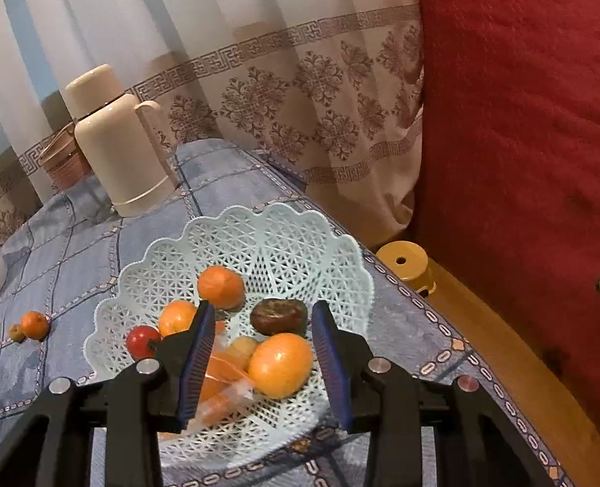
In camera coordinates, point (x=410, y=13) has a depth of 0.702 metres.
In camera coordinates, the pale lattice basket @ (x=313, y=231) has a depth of 0.238 metres.
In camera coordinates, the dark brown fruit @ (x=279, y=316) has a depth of 0.202 metres.
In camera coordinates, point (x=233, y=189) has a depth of 0.412 metres.
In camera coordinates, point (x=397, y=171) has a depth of 0.948 metres.
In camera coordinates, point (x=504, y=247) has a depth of 0.786 metres.
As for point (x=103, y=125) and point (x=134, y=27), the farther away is point (x=134, y=27).
